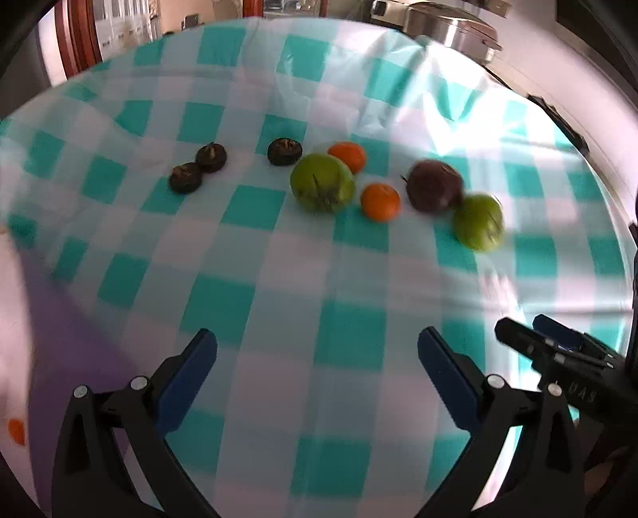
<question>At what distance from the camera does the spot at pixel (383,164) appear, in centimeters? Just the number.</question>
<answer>28.5</answer>
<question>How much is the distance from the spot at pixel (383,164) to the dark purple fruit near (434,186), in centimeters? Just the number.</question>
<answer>8.4</answer>
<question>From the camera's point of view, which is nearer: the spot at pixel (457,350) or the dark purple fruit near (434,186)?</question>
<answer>spot at pixel (457,350)</answer>
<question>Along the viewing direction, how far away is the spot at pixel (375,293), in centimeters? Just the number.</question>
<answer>20.9</answer>
